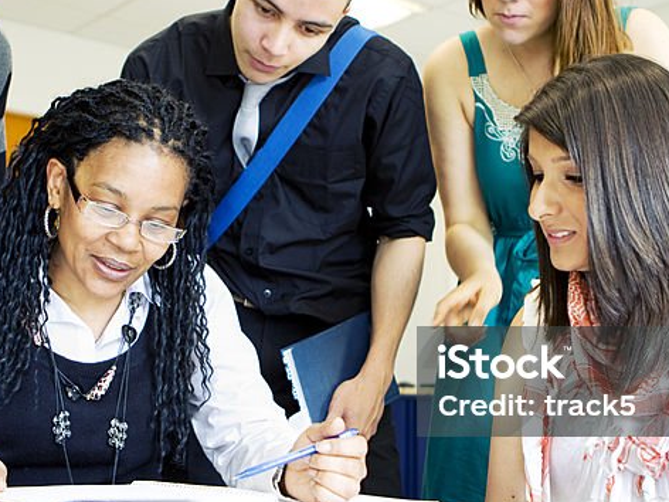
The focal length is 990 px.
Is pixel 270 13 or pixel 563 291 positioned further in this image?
pixel 270 13

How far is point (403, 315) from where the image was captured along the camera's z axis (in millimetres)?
1724

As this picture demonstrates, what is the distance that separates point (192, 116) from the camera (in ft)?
5.08

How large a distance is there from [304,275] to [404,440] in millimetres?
2513

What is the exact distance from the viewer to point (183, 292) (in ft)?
4.94

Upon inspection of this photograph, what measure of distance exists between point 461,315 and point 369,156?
0.40 metres

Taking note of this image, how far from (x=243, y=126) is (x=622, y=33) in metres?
0.63

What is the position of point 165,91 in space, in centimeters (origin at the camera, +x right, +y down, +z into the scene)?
(-26, -25, 153)

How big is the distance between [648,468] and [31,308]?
2.70 ft

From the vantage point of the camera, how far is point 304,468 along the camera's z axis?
3.77 feet

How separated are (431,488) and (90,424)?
58 cm

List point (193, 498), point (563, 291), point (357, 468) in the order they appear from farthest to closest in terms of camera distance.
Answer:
point (563, 291) → point (357, 468) → point (193, 498)

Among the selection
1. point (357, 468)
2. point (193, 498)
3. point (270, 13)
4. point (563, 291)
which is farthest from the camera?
point (270, 13)

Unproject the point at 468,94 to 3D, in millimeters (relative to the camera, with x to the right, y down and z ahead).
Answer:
(235, -277, 1768)

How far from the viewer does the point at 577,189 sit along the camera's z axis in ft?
4.08

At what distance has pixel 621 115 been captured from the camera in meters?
1.20

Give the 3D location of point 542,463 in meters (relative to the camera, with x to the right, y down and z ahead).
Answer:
(0.26, 0.26, 1.27)

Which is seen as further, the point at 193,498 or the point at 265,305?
the point at 265,305

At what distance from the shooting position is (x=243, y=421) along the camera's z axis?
1455 mm

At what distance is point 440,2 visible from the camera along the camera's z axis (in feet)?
15.9

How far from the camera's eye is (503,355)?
5.07 ft

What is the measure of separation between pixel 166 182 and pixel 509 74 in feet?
2.14
